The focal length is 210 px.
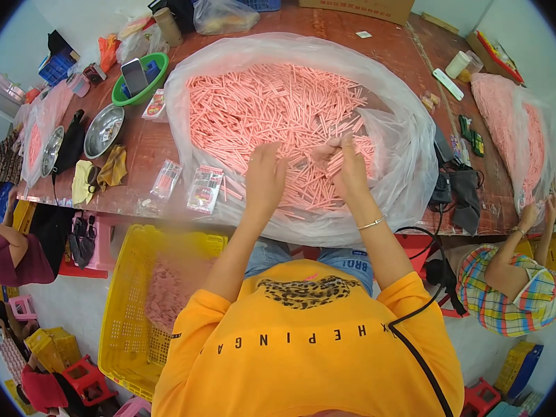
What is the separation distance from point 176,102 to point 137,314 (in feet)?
2.534

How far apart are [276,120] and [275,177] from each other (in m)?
0.199

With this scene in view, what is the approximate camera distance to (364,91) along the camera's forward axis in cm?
50.9

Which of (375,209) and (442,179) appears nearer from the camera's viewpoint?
(375,209)

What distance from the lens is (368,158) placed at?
468 millimetres

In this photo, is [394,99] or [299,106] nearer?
[394,99]

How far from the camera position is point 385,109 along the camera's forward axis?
50.1 cm

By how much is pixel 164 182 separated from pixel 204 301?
0.323 metres

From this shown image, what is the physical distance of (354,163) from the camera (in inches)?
14.16

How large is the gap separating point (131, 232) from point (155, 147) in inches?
13.52

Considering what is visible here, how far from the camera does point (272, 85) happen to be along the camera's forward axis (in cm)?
46.0

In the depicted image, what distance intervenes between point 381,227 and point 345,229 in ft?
0.309

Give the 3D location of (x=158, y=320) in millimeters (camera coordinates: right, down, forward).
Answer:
(-477, 445, 665)

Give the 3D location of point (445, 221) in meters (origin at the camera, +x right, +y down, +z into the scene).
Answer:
(0.449, 0.035, 0.440)

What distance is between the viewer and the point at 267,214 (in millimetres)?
372

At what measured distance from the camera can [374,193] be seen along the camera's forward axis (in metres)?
0.436

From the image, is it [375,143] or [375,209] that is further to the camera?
[375,143]

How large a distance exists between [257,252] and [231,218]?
6.48 inches

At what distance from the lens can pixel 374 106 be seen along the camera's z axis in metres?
0.494

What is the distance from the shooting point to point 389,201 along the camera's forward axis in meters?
0.405

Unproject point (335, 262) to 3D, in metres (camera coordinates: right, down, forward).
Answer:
(0.167, 0.155, 0.586)
